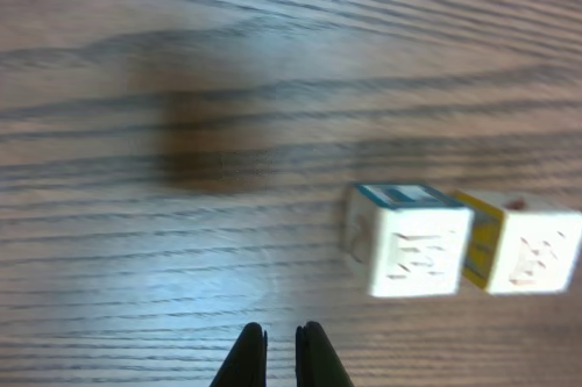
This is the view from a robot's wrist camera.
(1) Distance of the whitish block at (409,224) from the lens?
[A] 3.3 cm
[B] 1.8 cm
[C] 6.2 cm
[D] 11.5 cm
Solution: D
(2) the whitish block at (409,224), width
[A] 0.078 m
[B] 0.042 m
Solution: B
